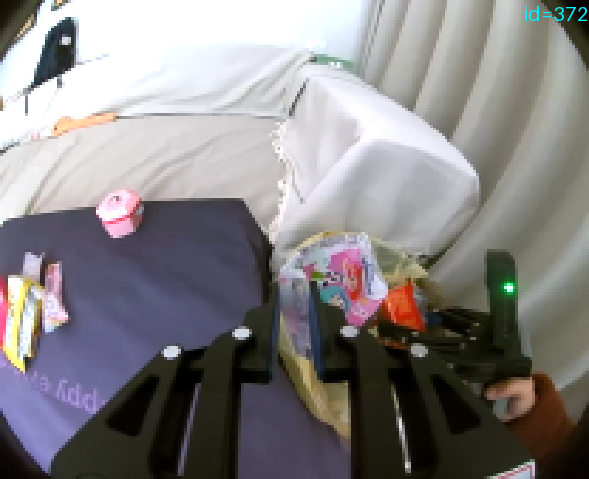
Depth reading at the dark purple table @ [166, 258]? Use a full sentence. The photo places the dark purple table @ [166, 258] at a depth of 23.5 cm.
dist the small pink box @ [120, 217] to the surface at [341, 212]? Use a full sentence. Between the small pink box @ [120, 217] and the surface at [341, 212], the distance is 29.8 cm.
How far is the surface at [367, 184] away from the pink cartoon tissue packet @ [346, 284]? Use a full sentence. From the surface at [367, 184] to the pink cartoon tissue packet @ [346, 284] it is 18.7 cm.
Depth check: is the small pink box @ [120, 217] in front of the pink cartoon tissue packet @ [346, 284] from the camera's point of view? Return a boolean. false
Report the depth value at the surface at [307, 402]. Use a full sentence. From the lens, the surface at [307, 402] is about 16.3 cm away.
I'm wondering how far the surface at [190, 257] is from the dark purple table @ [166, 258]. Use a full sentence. The estimated distance from the surface at [190, 257] to the dark purple table @ [166, 258] is 3.0 cm.
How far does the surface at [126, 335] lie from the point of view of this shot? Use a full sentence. The distance from the camera to the surface at [126, 335] comes out to 15.9 cm.
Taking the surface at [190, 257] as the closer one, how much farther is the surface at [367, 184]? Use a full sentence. The difference in camera distance, the surface at [367, 184] minus the surface at [190, 257], is 4.7 cm.
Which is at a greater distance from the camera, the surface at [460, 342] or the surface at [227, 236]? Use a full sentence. Of the surface at [460, 342] and the surface at [227, 236], the more remote from the camera is the surface at [227, 236].
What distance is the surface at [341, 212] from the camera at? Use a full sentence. The estimated depth of the surface at [341, 212] from the camera is 31.1 cm.
